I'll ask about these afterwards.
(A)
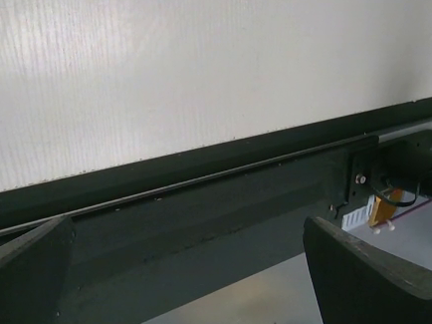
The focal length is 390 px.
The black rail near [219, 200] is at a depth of 0.398 m.
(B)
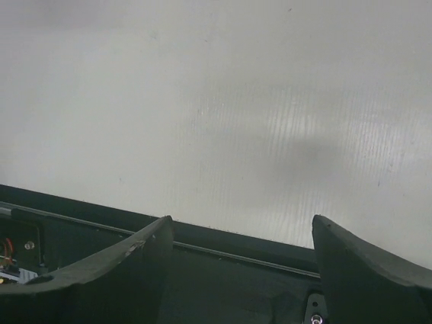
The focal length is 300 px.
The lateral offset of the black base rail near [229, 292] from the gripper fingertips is 0.019 m left.
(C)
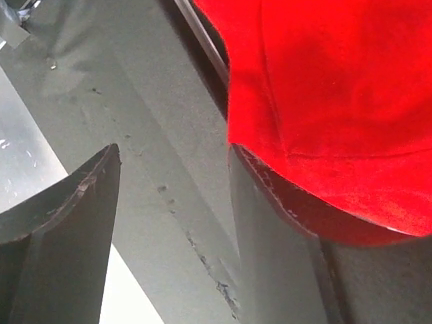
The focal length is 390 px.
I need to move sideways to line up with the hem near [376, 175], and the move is 0.071 m right.
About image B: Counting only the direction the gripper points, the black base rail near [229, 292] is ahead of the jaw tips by 0.060 m.
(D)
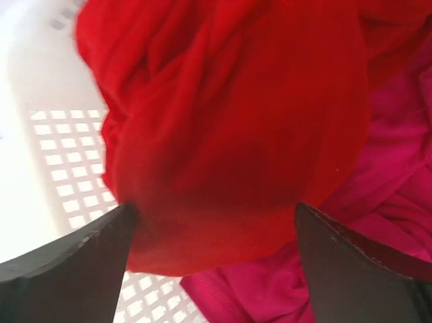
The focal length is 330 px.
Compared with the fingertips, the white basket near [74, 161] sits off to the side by 0.089 m left.
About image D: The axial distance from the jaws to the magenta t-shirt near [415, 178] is 0.031 m.
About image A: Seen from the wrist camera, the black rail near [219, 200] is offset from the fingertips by 0.029 m right.
